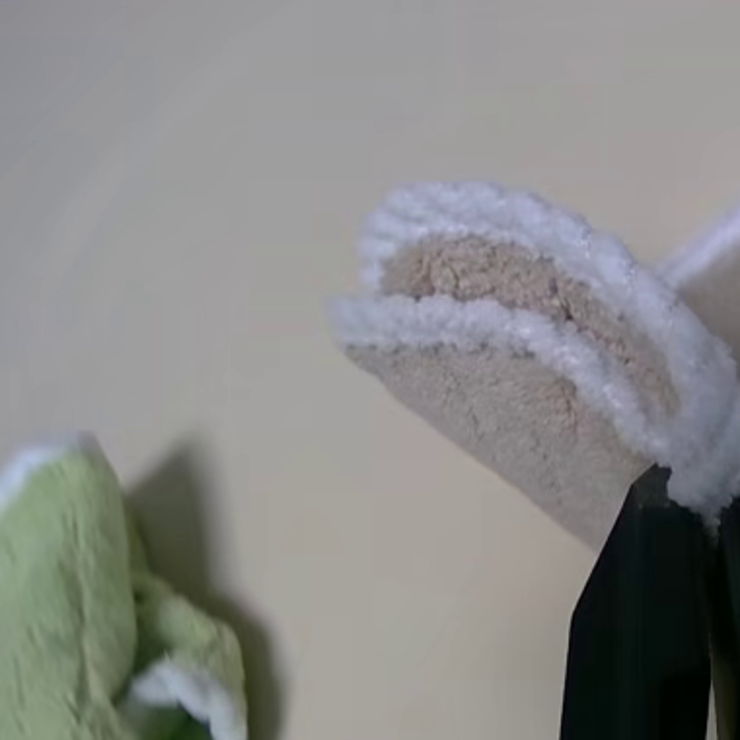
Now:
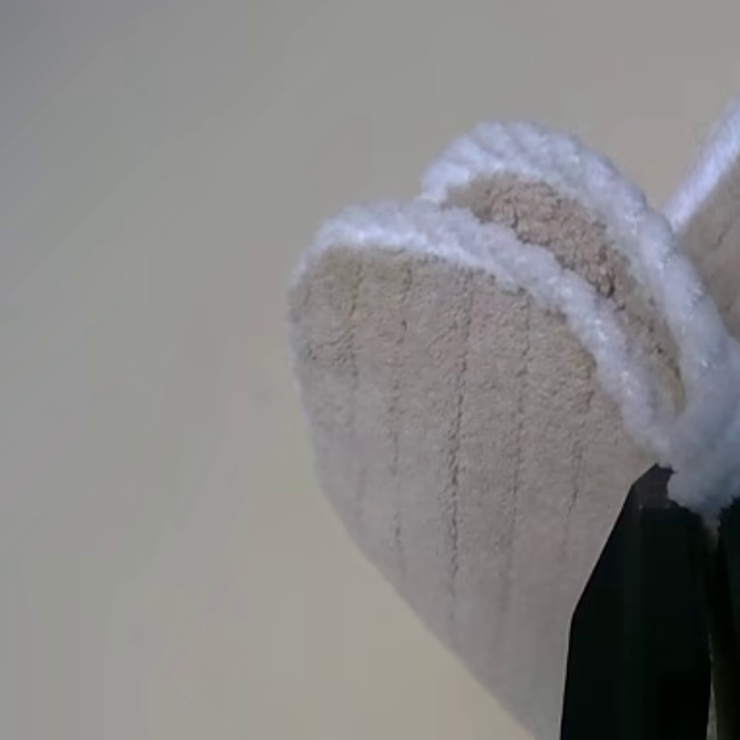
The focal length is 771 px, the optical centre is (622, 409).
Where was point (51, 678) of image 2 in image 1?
[230, 340]
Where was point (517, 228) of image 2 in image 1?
moved
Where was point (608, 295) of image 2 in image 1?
moved
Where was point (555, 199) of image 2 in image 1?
moved
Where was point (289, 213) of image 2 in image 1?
out of view
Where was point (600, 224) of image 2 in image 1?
moved
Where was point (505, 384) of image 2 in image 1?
moved
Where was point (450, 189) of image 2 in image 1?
moved
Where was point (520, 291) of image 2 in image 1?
moved
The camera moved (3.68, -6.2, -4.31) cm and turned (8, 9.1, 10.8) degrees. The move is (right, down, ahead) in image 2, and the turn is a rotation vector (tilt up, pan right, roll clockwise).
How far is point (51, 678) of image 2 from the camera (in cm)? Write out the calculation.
Same point in image 1: (230, 340)
Lens distortion: small
Without the rotation = (230, 340) rotated by (-8, -9.1, -10.8) degrees = (63, 541)
Shift in y = 541 - 678 = -137 px
Pixels from centre = 541 - 409 = 132 px
Depth = (focal length * move down - pixels from centre * move ahead) / shift = (771 * (-6.2) - 132 * (-4.31)) / (-137) = (-4780.2 - (-568.92)) / (-137) = -4211.28 / (-137) = 30.7 cm
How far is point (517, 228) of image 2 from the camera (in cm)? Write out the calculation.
Same point in image 1: it moved, so can't triangulate
Estimated depth ≈ 12.3 cm
